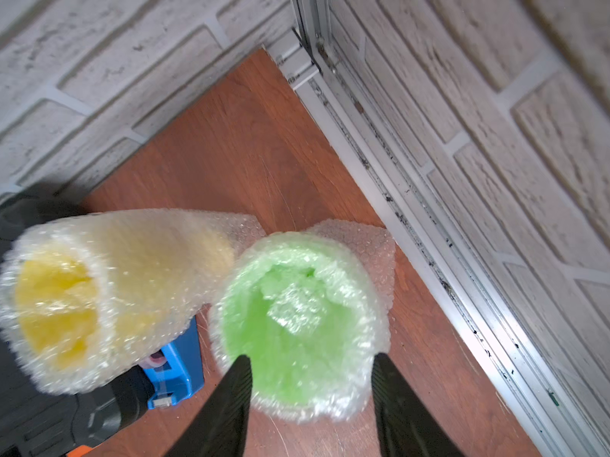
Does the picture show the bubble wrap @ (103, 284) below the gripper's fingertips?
No.

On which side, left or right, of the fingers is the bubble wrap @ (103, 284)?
From what I can see, left.

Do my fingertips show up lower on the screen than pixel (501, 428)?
No.

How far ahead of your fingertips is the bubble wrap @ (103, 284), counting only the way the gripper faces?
2.3 in along the approach axis.

